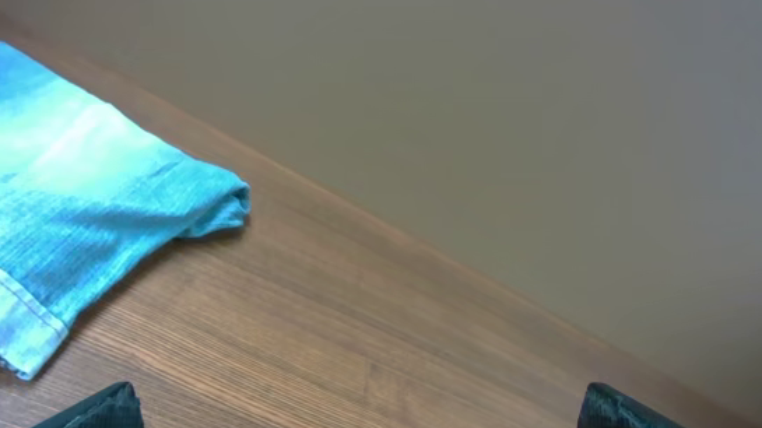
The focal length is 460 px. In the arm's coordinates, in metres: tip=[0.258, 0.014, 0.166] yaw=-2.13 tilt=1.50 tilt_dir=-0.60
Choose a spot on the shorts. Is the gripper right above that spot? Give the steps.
Shorts: pixel (44, 203)
Where the gripper would land: below the image
Error right in the image ~ -0.150 m
Error up in the image ~ 0.185 m
Image right, in the arm's axes = (cos(yaw), sin(yaw)) = (cos(-2.13), sin(-2.13)) = (-0.531, -0.848)
Image up, in the arm's axes = (-sin(yaw), cos(yaw)) = (0.848, -0.531)
Move = error right * image right + error up * image up = -0.150 * (-0.531, -0.848) + 0.185 * (0.848, -0.531) = (0.237, 0.029) m
Target = tip + move = (0.258, 0.014) + (0.237, 0.029) = (0.495, 0.043) m
Length of the move = sqrt(0.237**2 + 0.029**2) = 0.239 m
Lined up (within 0.02 m)? 0.239 >= 0.02, so no
